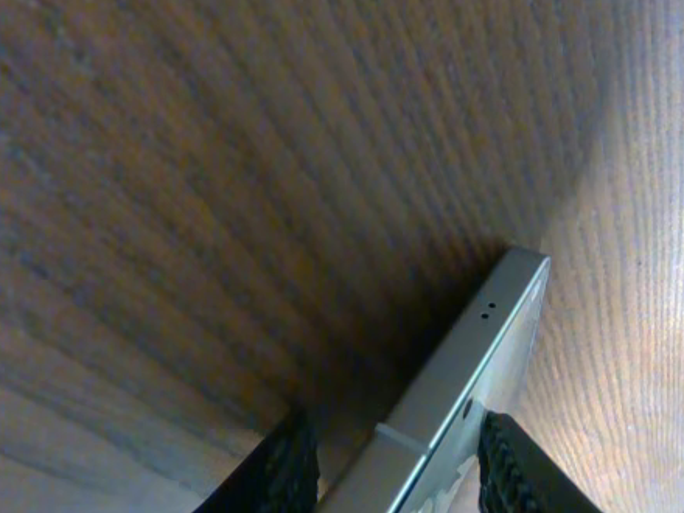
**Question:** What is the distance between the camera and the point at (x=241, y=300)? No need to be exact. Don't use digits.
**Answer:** seventy-seven millimetres

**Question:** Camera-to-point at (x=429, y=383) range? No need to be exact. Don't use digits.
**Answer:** eighty-three millimetres

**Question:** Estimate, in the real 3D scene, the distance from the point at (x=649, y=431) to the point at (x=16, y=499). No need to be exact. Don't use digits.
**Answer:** two hundred forty-five millimetres

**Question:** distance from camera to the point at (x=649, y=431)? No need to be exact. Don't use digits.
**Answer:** two hundred twenty-two millimetres

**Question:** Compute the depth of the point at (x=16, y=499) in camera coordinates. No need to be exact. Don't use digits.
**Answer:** seventy-eight millimetres

